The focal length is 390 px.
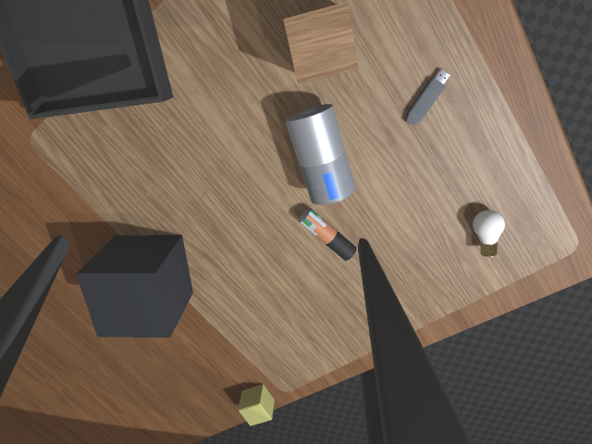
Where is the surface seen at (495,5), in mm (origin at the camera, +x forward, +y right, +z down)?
(242, 122, -133)

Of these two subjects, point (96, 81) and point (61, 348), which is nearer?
point (96, 81)

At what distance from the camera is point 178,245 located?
0.319 meters

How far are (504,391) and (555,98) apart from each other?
93.2cm

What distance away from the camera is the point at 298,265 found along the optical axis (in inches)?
13.07

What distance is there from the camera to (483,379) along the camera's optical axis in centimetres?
127.6

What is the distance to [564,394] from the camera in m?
1.280

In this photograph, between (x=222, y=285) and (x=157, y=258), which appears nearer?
(x=157, y=258)

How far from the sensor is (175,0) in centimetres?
25.2

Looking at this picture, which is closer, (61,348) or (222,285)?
(222,285)

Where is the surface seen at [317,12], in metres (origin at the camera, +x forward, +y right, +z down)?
(0.205, 0.011, -0.109)

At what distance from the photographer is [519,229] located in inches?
12.01

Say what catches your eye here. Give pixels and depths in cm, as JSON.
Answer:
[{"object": "plug", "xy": [426, 97], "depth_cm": 26.3}, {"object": "tray", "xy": [82, 55], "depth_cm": 26.7}, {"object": "battery", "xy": [321, 154], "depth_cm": 25.6}, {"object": "bulb", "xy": [488, 231], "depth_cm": 28.5}, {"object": "cube", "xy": [137, 286], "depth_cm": 28.0}, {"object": "block", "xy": [322, 43], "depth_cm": 21.1}]

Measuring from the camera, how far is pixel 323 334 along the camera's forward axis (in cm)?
36.3

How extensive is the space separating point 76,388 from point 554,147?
0.492 m

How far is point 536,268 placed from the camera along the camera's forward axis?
319 millimetres

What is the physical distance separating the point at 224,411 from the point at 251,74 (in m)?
0.338

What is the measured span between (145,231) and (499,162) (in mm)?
279
